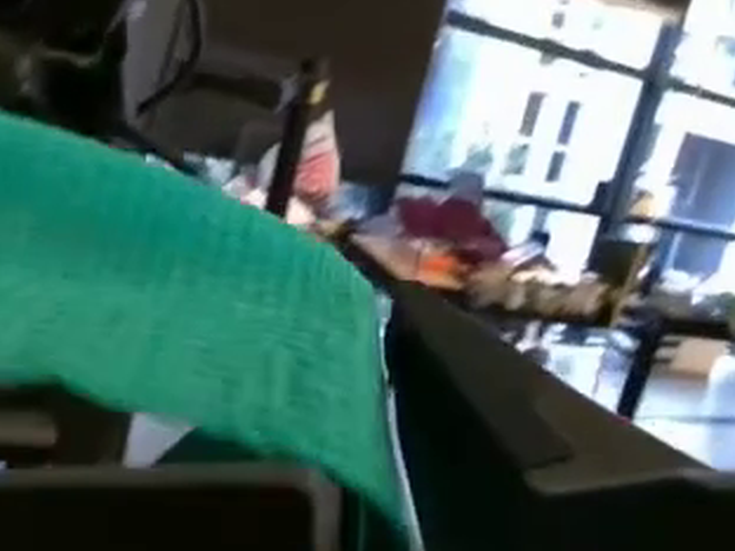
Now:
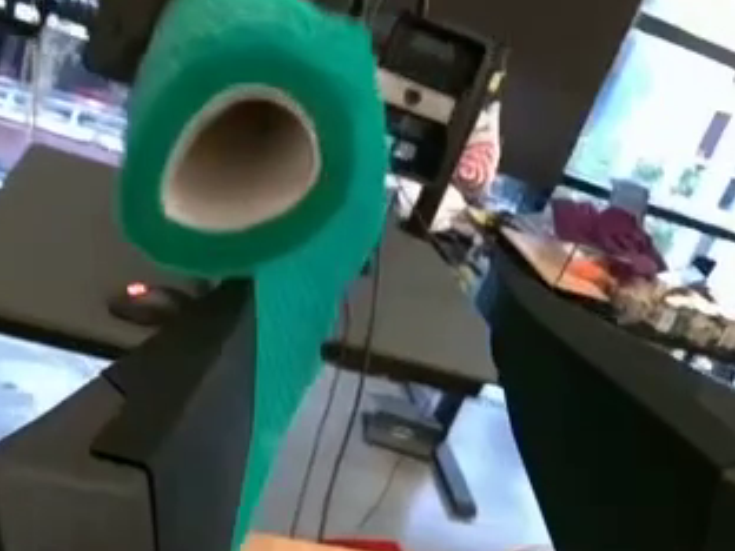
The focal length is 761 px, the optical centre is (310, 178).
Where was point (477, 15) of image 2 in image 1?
[292, 30]
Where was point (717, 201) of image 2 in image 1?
[544, 175]
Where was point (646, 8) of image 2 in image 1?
[454, 5]
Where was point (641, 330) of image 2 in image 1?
[496, 311]
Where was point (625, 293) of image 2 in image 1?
[475, 278]
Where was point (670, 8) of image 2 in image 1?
[474, 3]
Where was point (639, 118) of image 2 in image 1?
[462, 109]
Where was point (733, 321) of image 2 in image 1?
[575, 286]
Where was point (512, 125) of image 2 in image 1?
[348, 133]
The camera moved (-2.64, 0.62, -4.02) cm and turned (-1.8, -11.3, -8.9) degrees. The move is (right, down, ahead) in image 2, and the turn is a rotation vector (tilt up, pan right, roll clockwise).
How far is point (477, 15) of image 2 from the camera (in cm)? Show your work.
Same point in image 1: (292, 30)
Lens distortion: small
With the camera's turn undone = (292, 30) rotated by (1.8, 11.3, 8.9) degrees = (469, 13)
Disparity in x = 469 - 477 = -8 px, too small to triangulate
Estimated depth ≈ 339.9 cm
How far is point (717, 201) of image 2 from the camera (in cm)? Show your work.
Same point in image 1: (544, 175)
Lens distortion: small
With the camera's turn undone = (544, 175) rotated by (1.8, 11.3, 8.9) degrees = (720, 202)
Disparity in x = 720 - 717 = 3 px, too small to triangulate
Estimated depth ≈ 374.5 cm
